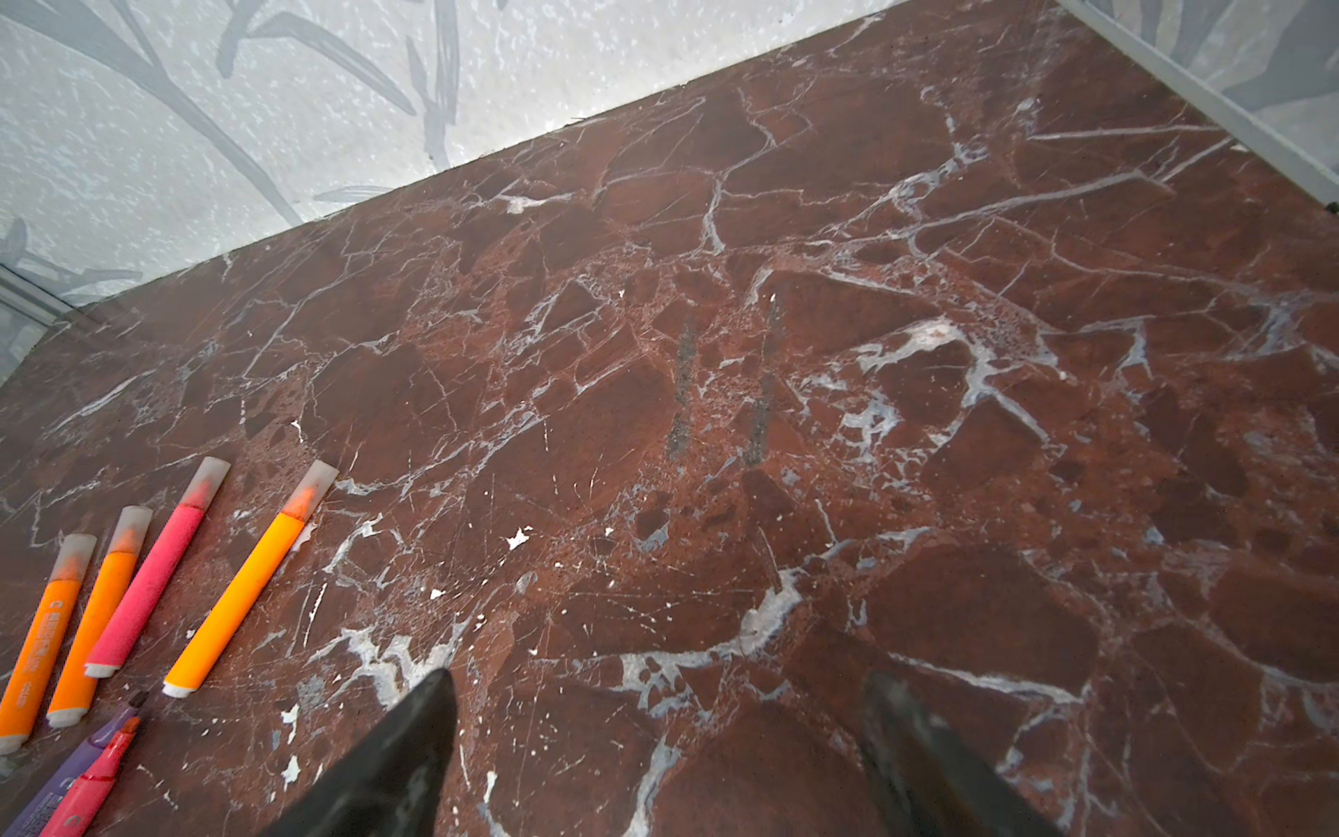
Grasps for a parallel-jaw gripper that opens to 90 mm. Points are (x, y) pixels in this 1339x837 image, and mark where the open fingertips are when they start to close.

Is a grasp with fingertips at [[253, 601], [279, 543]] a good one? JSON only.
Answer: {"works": false, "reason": "too_narrow"}

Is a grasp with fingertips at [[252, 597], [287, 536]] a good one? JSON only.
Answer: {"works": false, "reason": "too_narrow"}

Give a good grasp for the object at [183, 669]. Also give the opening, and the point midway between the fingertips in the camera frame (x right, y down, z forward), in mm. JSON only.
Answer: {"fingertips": [[241, 559], [301, 571]], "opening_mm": 55, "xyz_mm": [-233, 82, 288]}

